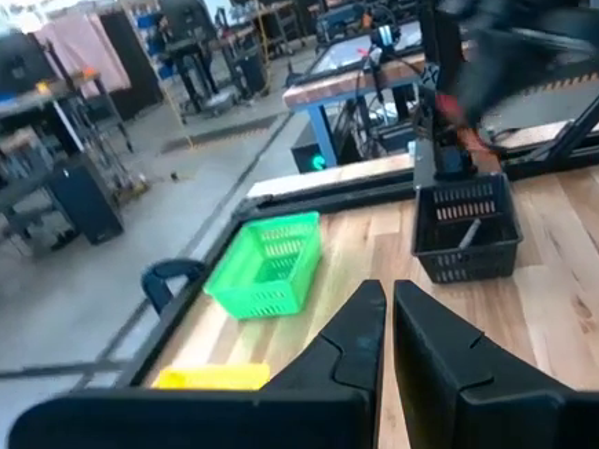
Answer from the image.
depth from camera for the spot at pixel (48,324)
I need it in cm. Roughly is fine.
265
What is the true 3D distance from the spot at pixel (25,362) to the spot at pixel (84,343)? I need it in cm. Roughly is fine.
32
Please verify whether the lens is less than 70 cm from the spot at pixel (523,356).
yep
